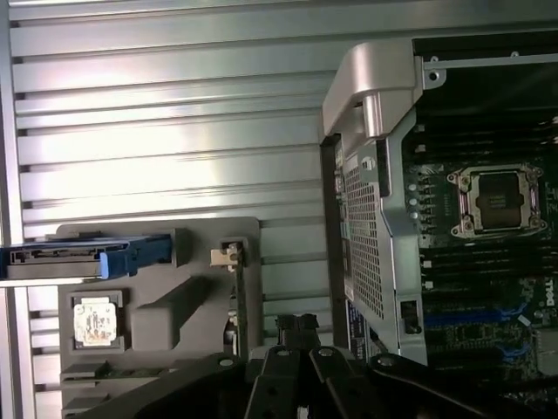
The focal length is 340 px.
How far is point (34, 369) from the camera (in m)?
0.37
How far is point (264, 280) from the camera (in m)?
0.37
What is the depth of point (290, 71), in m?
0.37
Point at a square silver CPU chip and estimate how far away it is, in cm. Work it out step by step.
Location: (96, 322)
Opposite edges: (94, 298), (96, 346)
Size in the image = √((96 − 94)² + (346 − 298)²) = 48 px
Real size ≈ 4.9 cm
Depth = focal length × real size / size in the image = 340 × 4.9 / 48 = 34.7 cm
